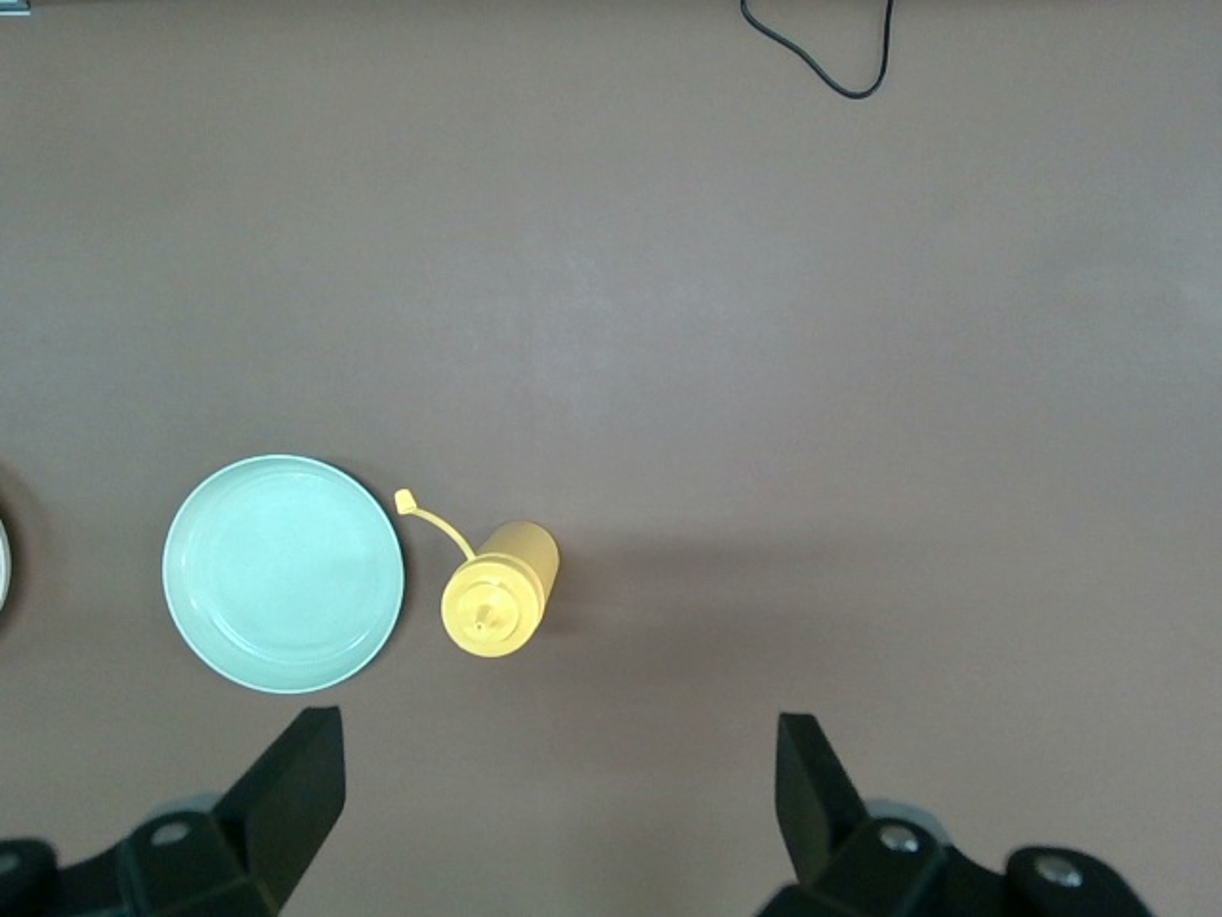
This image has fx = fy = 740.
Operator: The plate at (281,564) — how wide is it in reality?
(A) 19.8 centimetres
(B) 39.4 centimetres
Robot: (A) 19.8 centimetres
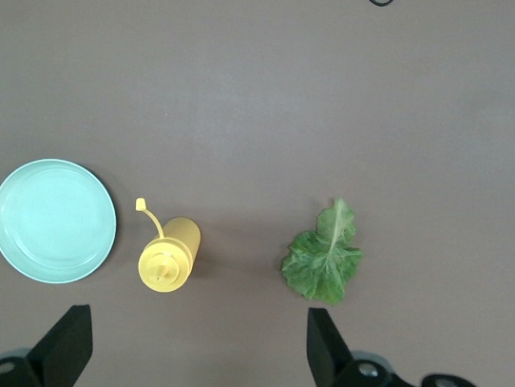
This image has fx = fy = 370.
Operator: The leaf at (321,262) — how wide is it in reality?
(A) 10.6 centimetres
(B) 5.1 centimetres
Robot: (A) 10.6 centimetres
